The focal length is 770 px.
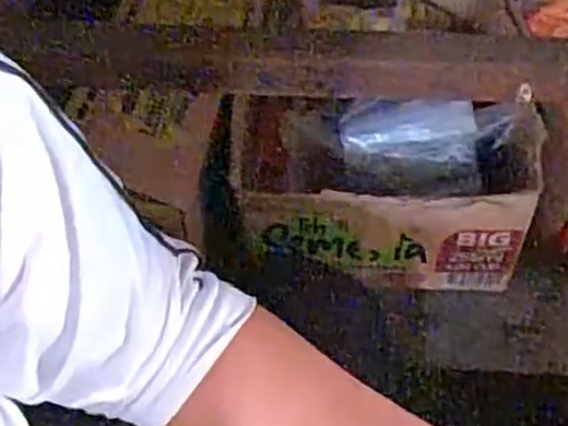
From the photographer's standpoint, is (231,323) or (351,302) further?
(351,302)

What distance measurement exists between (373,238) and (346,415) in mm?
248

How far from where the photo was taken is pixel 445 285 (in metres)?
0.702

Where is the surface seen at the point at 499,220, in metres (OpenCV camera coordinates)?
(0.173, 0.006, 0.629)

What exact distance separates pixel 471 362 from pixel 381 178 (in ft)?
0.613

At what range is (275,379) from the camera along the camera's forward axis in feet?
1.432

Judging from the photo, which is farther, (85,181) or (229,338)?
(229,338)

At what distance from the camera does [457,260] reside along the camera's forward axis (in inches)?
26.69

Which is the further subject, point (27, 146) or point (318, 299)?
point (318, 299)

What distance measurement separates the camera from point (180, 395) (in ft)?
1.431

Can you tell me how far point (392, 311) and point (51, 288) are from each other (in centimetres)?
45.3

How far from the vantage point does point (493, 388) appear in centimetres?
71.4

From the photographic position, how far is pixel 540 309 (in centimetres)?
71.5

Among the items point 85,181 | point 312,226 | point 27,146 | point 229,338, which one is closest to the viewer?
point 27,146

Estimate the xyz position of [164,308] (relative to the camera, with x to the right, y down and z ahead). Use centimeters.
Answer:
(-6.5, 5.2, 42.1)

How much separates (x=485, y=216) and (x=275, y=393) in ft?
0.895

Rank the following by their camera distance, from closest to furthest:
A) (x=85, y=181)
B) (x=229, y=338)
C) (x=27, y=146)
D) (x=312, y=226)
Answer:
(x=27, y=146) < (x=85, y=181) < (x=229, y=338) < (x=312, y=226)

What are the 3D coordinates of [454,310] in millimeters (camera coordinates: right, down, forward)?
(155, 89, 710)

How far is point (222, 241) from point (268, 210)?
56 mm

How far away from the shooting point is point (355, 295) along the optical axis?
0.694 metres

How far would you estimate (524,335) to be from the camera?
71.6cm

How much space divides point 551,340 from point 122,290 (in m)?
0.490

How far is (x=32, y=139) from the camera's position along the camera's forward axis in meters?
0.263
